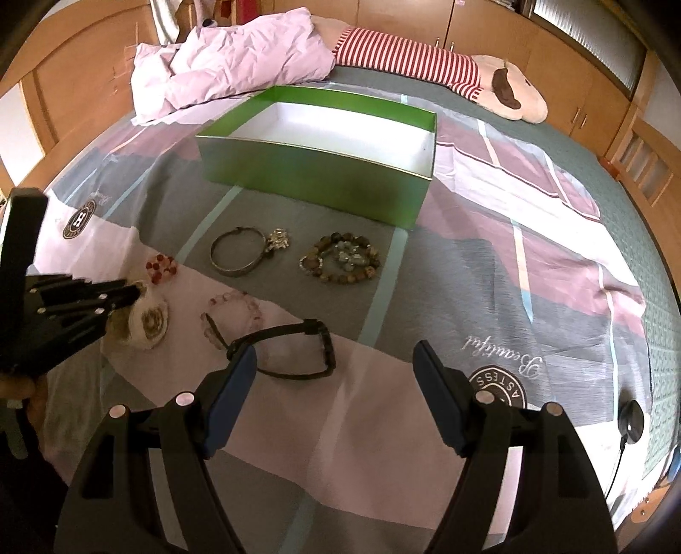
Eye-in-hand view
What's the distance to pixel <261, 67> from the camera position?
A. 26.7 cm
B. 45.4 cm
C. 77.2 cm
B
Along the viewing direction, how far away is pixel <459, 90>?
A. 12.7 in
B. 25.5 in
B
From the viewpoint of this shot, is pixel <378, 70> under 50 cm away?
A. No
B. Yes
A
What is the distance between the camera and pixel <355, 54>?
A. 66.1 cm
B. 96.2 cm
A
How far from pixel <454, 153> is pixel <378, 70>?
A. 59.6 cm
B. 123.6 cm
A
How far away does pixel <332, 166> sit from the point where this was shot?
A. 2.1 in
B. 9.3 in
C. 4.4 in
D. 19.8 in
B
